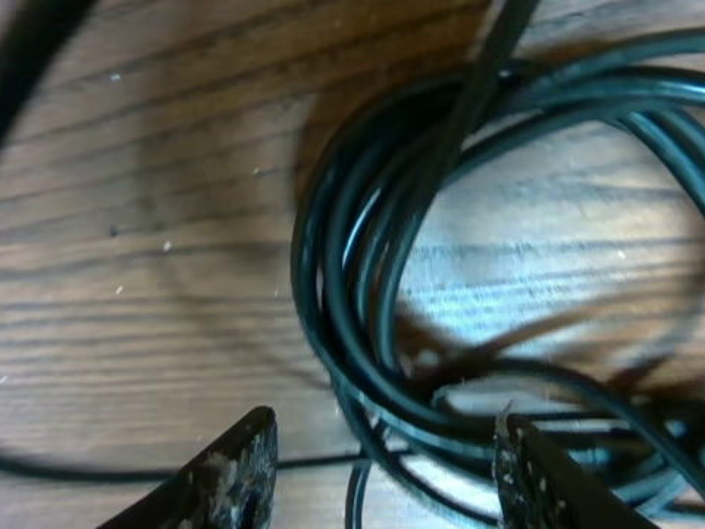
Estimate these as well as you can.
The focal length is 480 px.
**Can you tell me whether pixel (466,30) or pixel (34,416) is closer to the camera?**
Pixel (466,30)

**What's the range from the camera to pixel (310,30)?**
8.3 centimetres

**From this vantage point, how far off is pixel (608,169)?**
9.1 centimetres

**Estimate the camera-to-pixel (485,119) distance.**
8.6 centimetres

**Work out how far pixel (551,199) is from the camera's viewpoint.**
9.6 centimetres

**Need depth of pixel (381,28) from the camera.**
8.2 centimetres

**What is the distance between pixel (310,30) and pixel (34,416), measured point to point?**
14.2 centimetres

